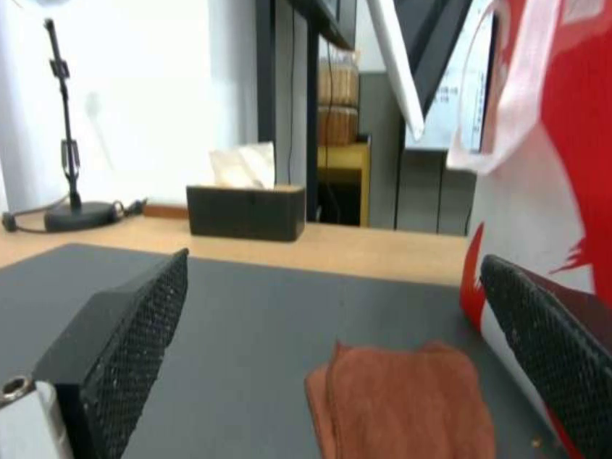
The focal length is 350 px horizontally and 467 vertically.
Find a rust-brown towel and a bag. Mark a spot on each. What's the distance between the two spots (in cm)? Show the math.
Rust-brown towel: pixel (403, 420), depth ~ 24.1 cm
Bag: pixel (562, 206), depth ~ 25.0 cm
Gap across the image ~ 16.2 cm
Depth gap = 25.0 - 24.1 = 0.9 cm
Total distance = sqrt(gap across the image**2 + depth gap**2) = sqrt(16.2**2 + 0.9**2) = 16.2 cm
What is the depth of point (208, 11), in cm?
80.8
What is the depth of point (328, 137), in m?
2.26
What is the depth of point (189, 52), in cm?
83.2
